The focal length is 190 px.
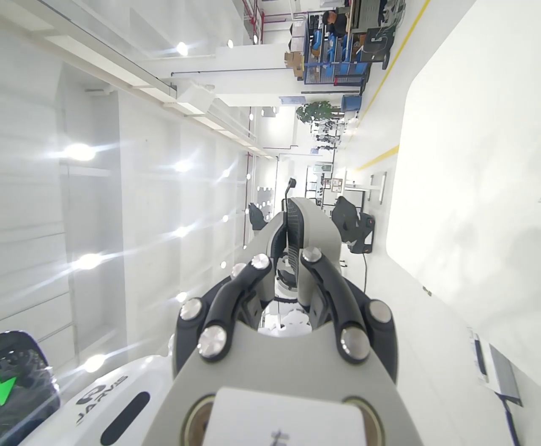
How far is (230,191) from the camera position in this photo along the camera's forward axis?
23.391 feet

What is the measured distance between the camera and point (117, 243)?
13.061 ft

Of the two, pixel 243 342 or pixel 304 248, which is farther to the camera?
pixel 304 248

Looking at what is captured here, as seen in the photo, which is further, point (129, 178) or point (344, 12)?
point (129, 178)

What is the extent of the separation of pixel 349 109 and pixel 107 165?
18.626 ft

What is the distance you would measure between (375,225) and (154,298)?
529.6cm

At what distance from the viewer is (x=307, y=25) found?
13.073 ft

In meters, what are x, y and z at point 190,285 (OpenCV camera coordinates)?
(-2.856, 2.276, 5.561)

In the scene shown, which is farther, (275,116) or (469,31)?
(275,116)

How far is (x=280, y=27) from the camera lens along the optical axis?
6.178 metres

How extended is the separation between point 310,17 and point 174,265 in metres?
6.663

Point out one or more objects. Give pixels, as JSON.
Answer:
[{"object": "zip tie", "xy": [292, 183]}]

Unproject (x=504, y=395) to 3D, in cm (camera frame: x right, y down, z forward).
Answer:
(95.6, 81.8, 80.8)

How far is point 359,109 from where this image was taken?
15.820 feet

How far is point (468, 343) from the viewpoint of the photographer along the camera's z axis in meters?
1.120

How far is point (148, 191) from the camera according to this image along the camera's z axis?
4.466 meters

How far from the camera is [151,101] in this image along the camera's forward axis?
4.420 m

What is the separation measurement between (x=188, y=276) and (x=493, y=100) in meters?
6.451
